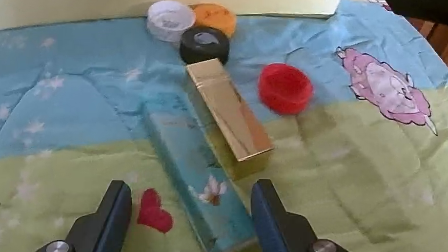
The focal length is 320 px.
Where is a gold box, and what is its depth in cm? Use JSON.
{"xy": [243, 149], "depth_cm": 12.9}
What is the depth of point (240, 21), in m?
0.216
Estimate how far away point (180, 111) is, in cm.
15.2
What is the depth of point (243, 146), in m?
0.130
